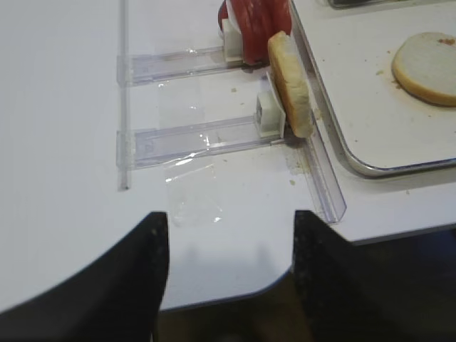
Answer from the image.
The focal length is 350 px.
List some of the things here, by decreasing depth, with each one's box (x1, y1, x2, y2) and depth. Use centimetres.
1. white plastic block: [222, 19, 243, 62]; 36.1 cm
2. clear tape: [157, 78, 205, 129]; 35.9 cm
3. bread slice: [392, 33, 456, 106]; 35.3 cm
4. clear tape: [164, 157, 222, 228]; 31.0 cm
5. white plastic block: [256, 90, 281, 137]; 30.3 cm
6. bread slice: [268, 31, 313, 138]; 26.0 cm

